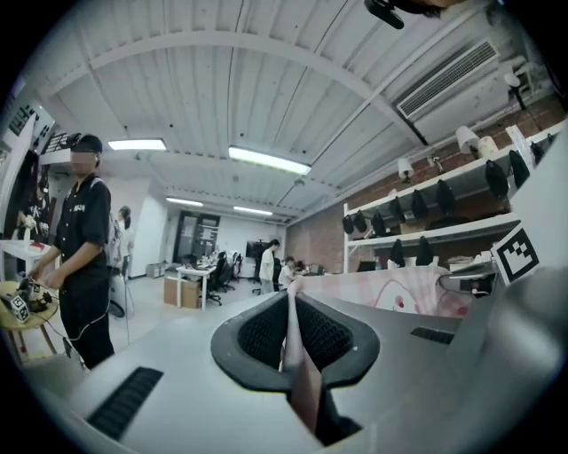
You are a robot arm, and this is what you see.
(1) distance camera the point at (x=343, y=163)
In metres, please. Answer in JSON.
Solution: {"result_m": 2.183}
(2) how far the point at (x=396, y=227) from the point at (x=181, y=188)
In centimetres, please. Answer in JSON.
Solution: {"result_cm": 518.6}
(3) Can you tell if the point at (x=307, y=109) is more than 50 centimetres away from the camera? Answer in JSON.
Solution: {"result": true}
